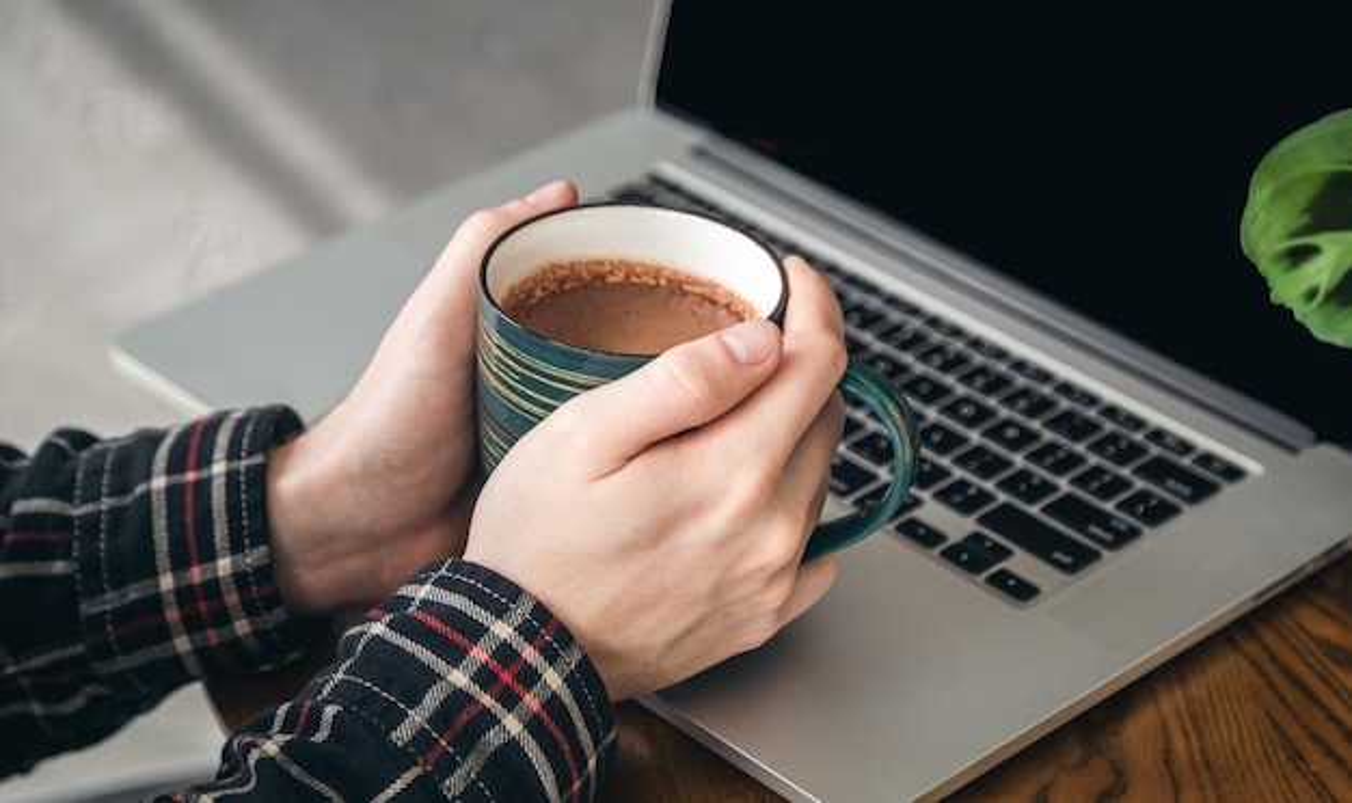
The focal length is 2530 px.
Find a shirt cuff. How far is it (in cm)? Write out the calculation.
Position in the image: (182, 553)
Opposite edges: (171, 687), (195, 422)
Size in pixels = sqrt((195 - 171)**2 + (687 - 422)**2) = 266 px
Physical size ~ 7.9 cm
Depth = focal length * physical size / size in pixels = 2530 * 7.9 / 266 = 75.1 cm
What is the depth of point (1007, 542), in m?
0.778
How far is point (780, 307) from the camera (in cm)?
67.6
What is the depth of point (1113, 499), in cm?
79.8
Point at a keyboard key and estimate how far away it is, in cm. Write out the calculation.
Position in the image: (1037, 538)
Opposite edges: (985, 512), (1089, 564)
Size in pixels = sqrt((1089 - 985)**2 + (564 - 512)**2) = 116 px
Physical size ~ 3.6 cm
Depth = focal length * physical size / size in pixels = 2530 * 3.6 / 116 = 78.5 cm
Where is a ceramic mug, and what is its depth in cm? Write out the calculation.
Position in the image: (582, 368)
Opposite edges: (482, 277), (914, 419)
Size in pixels = sqrt((914 - 482)**2 + (419 - 277)**2) = 455 px
Physical size ~ 12.5 cm
Depth = focal length * physical size / size in pixels = 2530 * 12.5 / 455 = 69.5 cm
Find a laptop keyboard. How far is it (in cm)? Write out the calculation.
Position in the image: (992, 445)
Opposite edges: (607, 195), (1147, 536)
Size in pixels = sqrt((1147 - 607)**2 + (536 - 195)**2) = 639 px
Physical size ~ 20.5 cm
Depth = focal length * physical size / size in pixels = 2530 * 20.5 / 639 = 81.2 cm
